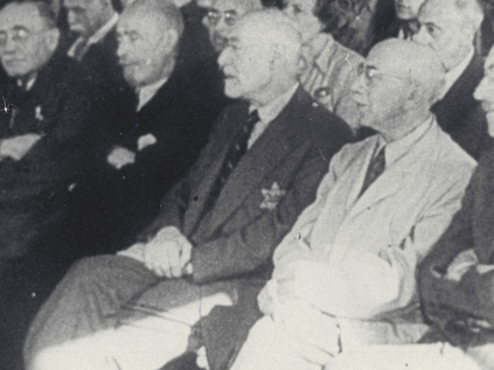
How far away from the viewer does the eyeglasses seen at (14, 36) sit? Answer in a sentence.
From the viewpoint of this photo, the eyeglasses seen at (14, 36) are 3.40 m away.
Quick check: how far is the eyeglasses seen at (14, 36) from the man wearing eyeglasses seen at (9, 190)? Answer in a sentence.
The direct distance between the eyeglasses seen at (14, 36) and the man wearing eyeglasses seen at (9, 190) works out to 0.42 m.
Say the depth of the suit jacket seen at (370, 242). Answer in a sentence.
The z-distance from the camera to the suit jacket seen at (370, 242) is 3.38 m.
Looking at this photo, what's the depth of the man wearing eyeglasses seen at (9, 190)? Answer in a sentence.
The man wearing eyeglasses seen at (9, 190) is at a depth of 3.39 m.
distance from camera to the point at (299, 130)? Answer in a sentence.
In camera coordinates, the point at (299, 130) has a depth of 3.44 m.
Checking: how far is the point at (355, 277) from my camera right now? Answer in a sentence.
The range from the camera to the point at (355, 277) is 3.38 m.
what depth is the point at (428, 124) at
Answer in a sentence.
From where the picture was taken, the point at (428, 124) is about 3.43 m away.
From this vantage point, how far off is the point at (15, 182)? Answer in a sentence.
Along the camera's viewing axis, the point at (15, 182) is 3.40 m out.
